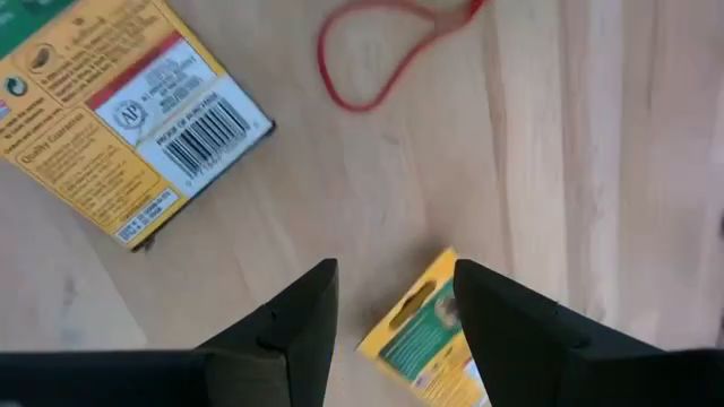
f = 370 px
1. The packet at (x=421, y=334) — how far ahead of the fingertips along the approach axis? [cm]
6.7 centimetres or so.
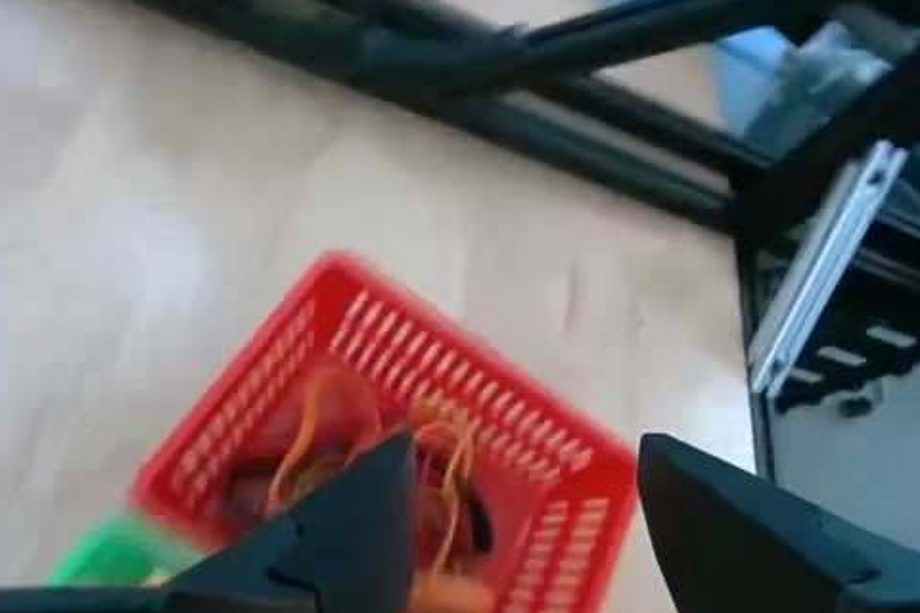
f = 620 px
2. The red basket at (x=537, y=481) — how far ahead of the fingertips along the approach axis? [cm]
12.6 centimetres or so.
